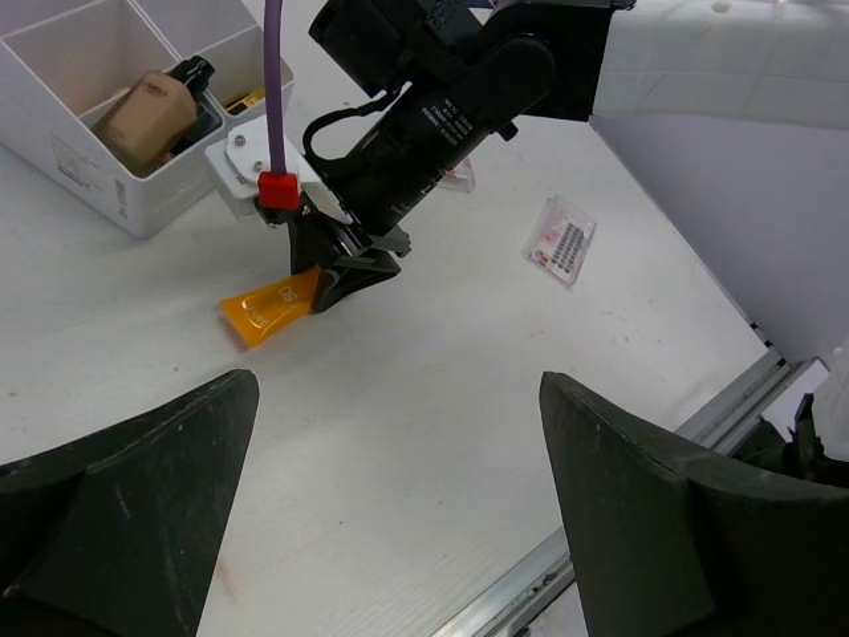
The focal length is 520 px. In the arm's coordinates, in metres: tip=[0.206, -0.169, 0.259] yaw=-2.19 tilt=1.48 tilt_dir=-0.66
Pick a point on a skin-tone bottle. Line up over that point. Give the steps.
Skin-tone bottle: pixel (154, 113)
Spot straight below the gripper: (252, 537)
Gap right in the image ~ -0.125 m
Gap up in the image ~ 0.240 m
Image right, in the arm's axes = (cos(yaw), sin(yaw)) = (cos(-2.19), sin(-2.19)) = (-0.580, -0.814)
Image up, in the arm's axes = (-sin(yaw), cos(yaw)) = (0.814, -0.580)
Move = gap right * image right + gap up * image up = -0.125 * (-0.580, -0.814) + 0.240 * (0.814, -0.580) = (0.268, -0.037) m
Goal = tip + move = (0.206, -0.169) + (0.268, -0.037) = (0.474, -0.206) m
Distance to move = sqrt(0.268**2 + (-0.037)**2) = 0.271 m
Already lined up (within 0.02 m)? 0.271 >= 0.02, so no
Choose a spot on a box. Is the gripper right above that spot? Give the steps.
Box: pixel (72, 53)
Spot straight below the gripper: (252, 537)
Gap right in the image ~ -0.188 m
Gap up in the image ~ 0.281 m
Image right, in the arm's axes = (cos(yaw), sin(yaw)) = (cos(-2.19), sin(-2.19)) = (-0.580, -0.814)
Image up, in the arm's axes = (-sin(yaw), cos(yaw)) = (0.814, -0.580)
Move = gap right * image right + gap up * image up = -0.188 * (-0.580, -0.814) + 0.281 * (0.814, -0.580) = (0.338, -0.010) m
Goal = tip + move = (0.206, -0.169) + (0.338, -0.010) = (0.544, -0.179) m
Distance to move = sqrt(0.338**2 + (-0.010)**2) = 0.338 m
Lined up (within 0.02 m)? 0.338 >= 0.02, so no
